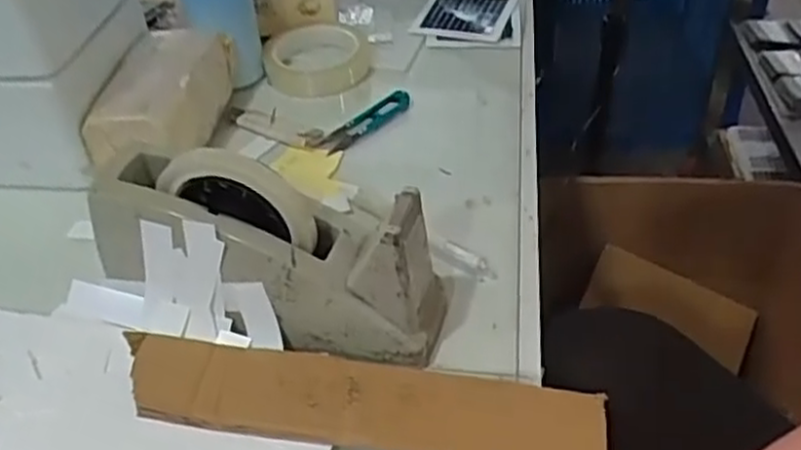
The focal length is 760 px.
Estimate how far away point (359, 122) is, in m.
0.675
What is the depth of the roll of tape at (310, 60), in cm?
76.0
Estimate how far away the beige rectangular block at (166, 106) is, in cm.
65.3
